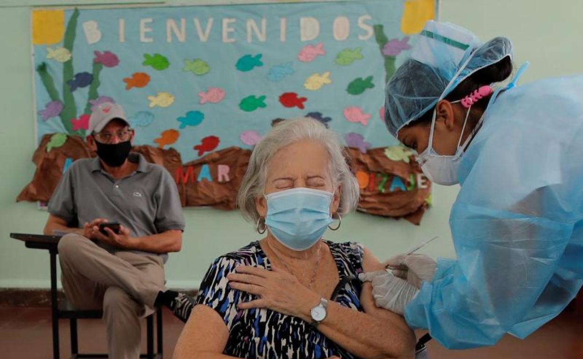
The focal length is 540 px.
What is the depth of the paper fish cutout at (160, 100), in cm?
390.6
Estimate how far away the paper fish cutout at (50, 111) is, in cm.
397.3
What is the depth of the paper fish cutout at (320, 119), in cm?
385.4
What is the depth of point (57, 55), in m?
3.94
